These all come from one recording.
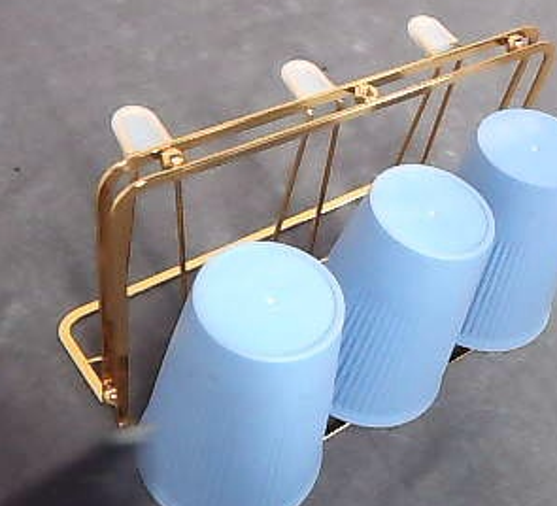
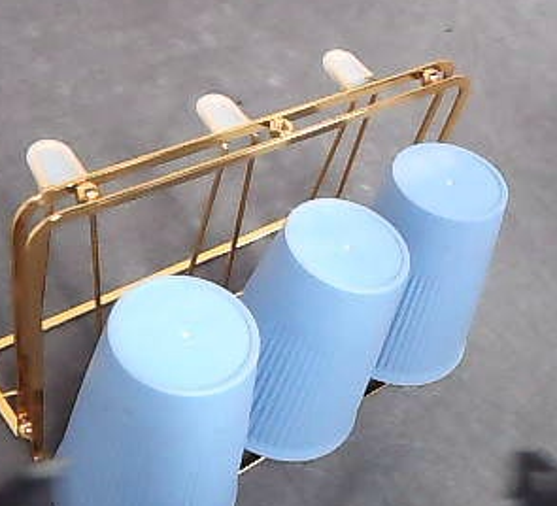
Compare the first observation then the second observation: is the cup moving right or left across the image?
left
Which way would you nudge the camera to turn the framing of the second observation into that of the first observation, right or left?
left
